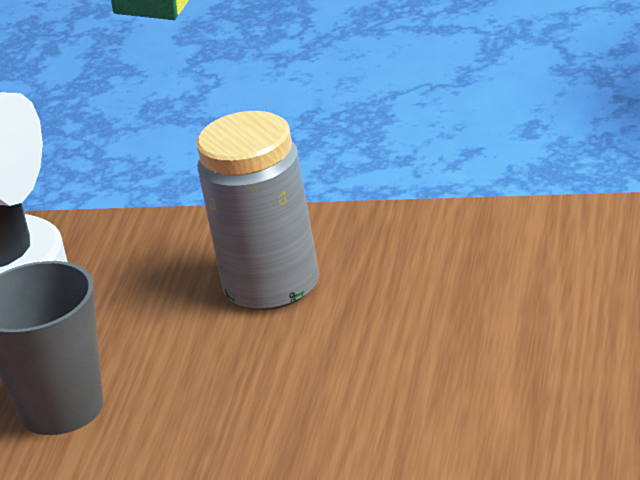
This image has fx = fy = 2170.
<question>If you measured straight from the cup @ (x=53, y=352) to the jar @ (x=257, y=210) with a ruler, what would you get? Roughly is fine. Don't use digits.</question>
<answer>Seventeen centimetres.</answer>
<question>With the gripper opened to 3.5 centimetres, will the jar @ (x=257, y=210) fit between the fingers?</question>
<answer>Nope.</answer>
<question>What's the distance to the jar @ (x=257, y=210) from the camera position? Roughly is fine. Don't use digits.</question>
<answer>One hundred forty-five centimetres.</answer>
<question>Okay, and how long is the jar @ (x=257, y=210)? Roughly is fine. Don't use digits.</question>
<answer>Fourteen centimetres.</answer>
